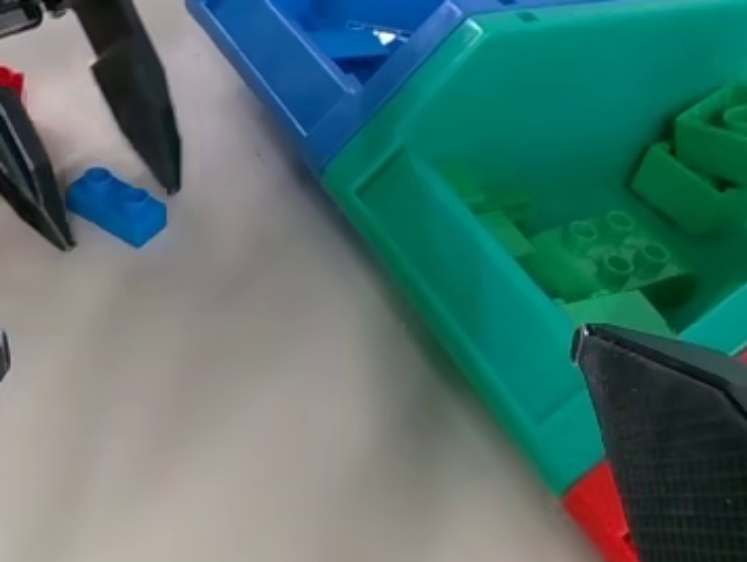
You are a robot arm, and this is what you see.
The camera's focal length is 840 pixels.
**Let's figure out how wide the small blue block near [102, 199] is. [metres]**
0.016 m

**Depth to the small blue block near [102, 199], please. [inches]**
10.6 in

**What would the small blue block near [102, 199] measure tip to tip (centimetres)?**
3.2 cm

